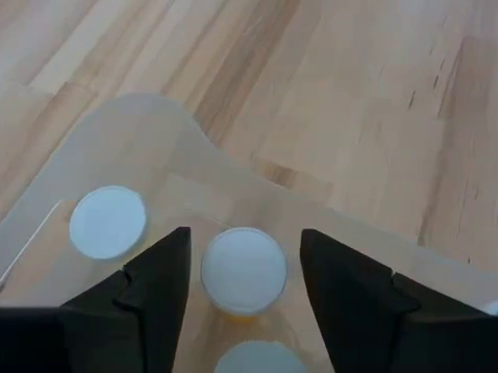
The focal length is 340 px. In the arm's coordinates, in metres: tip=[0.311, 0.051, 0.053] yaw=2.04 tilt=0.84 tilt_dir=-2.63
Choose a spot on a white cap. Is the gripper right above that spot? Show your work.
White cap: at (244, 265)
Spot straight below the gripper: (251, 248)
Error right in the image ≈ -0.002 m
Error up in the image ≈ -0.009 m
Image right, in the arm's axes = (cos(yaw), sin(yaw)) = (cos(2.04), sin(2.04)) = (-0.452, 0.892)
Image up, in the arm's axes = (-sin(yaw), cos(yaw)) = (-0.892, -0.452)
Move = error right · image right + error up · image up = -0.002 · (-0.452, 0.892) + (-0.009) · (-0.892, -0.452) = (0.009, 0.002) m
Goal = tip + move = (0.311, 0.051) + (0.009, 0.002) = (0.320, 0.053) m
Distance to move = √(0.009² + 0.002²) = 0.009 m
Lined up (within 0.02 m)? 0.009 < 0.02, so yes
